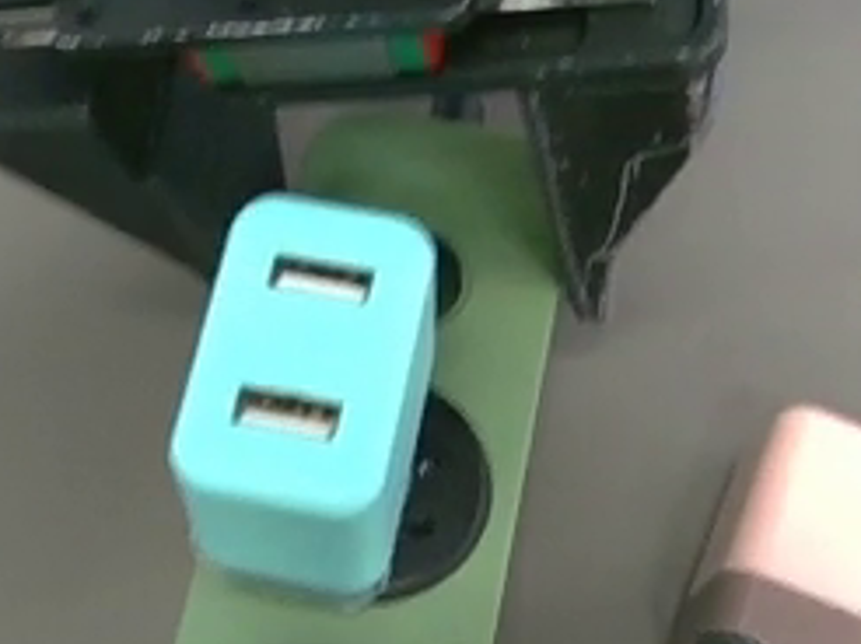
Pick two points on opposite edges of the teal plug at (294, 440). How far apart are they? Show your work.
True span ≈ 5.1 cm
Endpoints: (265, 582), (343, 205)
Apparent span = √((343 − 265)² + (582 − 205)²) = 385 px
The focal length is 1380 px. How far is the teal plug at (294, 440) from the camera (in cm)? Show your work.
Distance = focal length × true span ÷ apparent span = 1380 × 5.1 ÷ 385 = 18.3 cm
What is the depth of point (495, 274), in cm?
21.9
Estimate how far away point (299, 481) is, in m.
0.164
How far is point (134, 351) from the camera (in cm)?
24.5
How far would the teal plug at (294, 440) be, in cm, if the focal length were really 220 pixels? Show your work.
Distance = focal length × true span ÷ apparent span = 220 × 5.1 ÷ 385 = 2.9 cm
